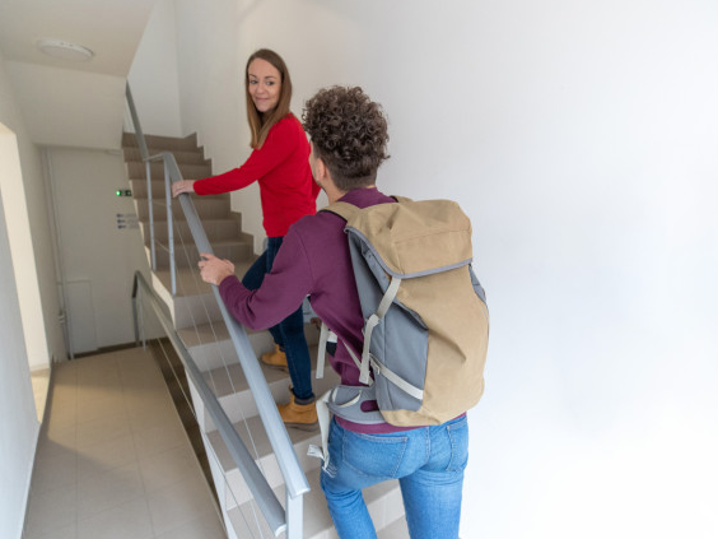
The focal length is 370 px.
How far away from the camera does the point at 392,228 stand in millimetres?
803

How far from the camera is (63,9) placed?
6.54ft

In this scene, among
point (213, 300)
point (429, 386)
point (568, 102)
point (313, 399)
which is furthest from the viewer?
point (213, 300)

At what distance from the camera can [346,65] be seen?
1.99 metres

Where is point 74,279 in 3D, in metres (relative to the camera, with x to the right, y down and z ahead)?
(-4.00, 0.14, 5.05)

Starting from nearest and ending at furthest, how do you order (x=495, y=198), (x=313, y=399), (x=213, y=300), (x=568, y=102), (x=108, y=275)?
(x=568, y=102) < (x=495, y=198) < (x=313, y=399) < (x=213, y=300) < (x=108, y=275)

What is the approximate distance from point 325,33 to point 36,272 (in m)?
3.24

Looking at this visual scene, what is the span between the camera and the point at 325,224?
33.6 inches

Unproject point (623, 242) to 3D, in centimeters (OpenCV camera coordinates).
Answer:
(75, -8, 109)

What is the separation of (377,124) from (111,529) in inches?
93.1

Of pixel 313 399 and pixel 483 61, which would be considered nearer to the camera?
pixel 483 61

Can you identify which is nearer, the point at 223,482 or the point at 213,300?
the point at 223,482

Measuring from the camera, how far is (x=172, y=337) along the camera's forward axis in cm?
193

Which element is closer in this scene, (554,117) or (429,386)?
(429,386)

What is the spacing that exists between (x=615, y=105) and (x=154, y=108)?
5352mm

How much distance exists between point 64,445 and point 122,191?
3833 millimetres

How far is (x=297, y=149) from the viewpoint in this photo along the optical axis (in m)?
1.36

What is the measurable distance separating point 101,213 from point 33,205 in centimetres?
171

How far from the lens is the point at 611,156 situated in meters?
1.09

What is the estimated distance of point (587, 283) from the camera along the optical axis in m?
1.17

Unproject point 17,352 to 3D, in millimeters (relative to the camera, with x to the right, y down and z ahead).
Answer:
(-1954, 472, 2041)

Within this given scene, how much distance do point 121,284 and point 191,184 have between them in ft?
16.3

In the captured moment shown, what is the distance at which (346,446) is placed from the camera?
946 millimetres
